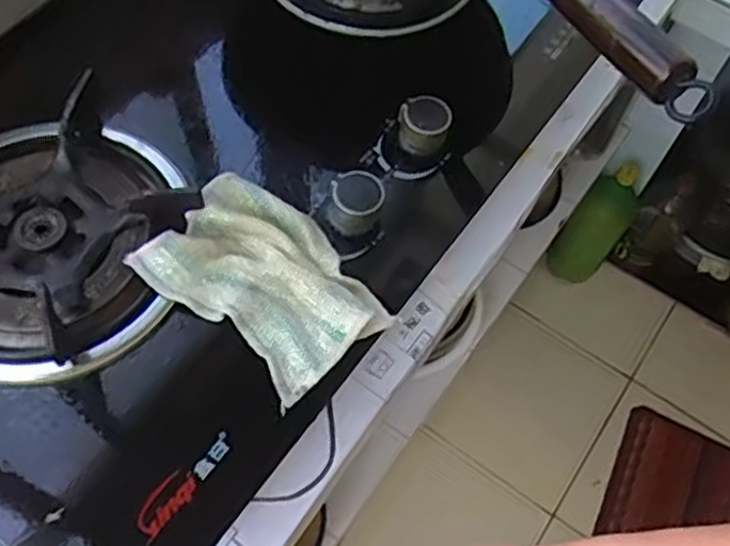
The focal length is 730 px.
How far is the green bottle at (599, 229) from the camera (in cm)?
133.2
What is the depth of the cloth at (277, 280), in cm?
51.0
